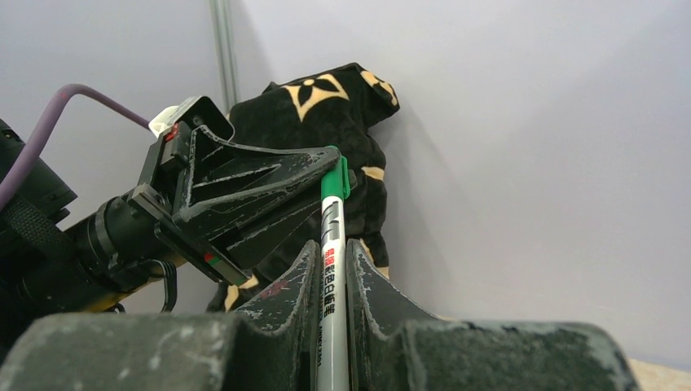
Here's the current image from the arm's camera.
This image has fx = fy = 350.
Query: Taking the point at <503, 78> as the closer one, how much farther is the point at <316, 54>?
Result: 157 mm
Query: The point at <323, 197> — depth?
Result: 174 mm
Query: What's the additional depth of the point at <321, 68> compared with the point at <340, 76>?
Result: 135 mm
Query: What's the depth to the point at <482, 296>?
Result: 755 mm
